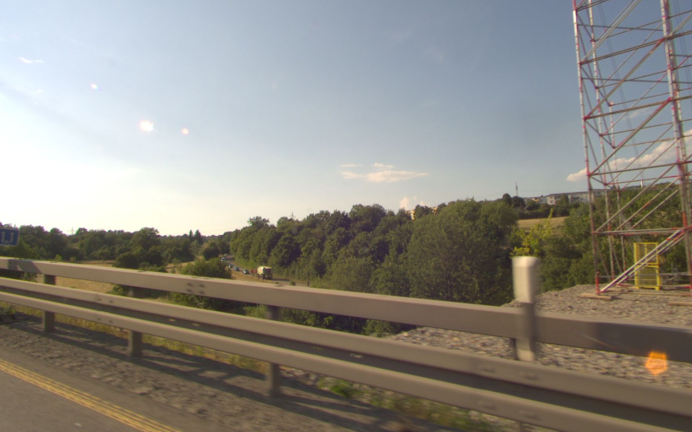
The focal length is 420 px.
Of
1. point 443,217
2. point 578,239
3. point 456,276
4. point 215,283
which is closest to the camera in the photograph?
point 456,276

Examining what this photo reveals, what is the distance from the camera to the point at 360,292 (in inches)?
1717

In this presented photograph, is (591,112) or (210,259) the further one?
(210,259)

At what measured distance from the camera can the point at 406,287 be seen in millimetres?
33197

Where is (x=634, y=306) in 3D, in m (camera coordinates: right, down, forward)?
(8.62, 2.61, 12.33)

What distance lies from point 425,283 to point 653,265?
51.3 feet

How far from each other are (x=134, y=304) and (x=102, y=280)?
7877 centimetres

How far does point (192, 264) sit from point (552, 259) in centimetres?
6249

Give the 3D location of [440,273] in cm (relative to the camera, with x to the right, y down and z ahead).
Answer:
(694, 406, 3039)

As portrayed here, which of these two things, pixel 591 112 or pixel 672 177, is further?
pixel 672 177

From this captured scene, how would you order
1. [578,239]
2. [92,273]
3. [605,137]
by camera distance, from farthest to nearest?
[578,239], [605,137], [92,273]

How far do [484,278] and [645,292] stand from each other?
13388 millimetres

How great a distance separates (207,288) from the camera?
65.4 m

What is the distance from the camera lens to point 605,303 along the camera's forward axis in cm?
1308

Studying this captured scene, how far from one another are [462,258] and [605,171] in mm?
16457

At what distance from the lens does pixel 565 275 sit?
71326mm

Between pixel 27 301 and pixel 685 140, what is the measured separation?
2078 cm

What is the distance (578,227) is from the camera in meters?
78.3

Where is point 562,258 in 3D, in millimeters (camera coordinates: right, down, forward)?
(39569, 7434, 75456)

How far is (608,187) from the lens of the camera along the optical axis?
670 inches

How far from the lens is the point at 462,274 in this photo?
34466 millimetres

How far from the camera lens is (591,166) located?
14.9m

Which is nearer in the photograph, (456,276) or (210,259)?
(456,276)
